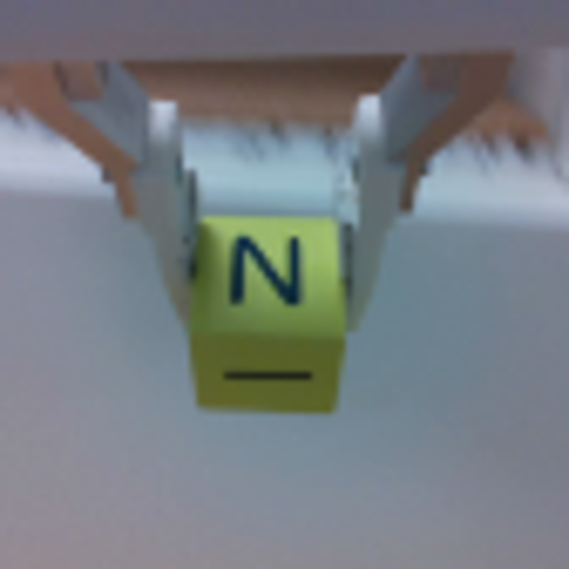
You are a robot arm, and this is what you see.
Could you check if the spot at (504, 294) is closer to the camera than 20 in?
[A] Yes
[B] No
A
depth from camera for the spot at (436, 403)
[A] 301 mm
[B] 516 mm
A
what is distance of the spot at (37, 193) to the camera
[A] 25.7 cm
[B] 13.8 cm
A
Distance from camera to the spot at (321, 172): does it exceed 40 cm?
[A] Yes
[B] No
B
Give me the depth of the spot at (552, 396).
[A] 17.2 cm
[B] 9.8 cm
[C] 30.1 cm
C
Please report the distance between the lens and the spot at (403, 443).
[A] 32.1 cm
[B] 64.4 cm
A
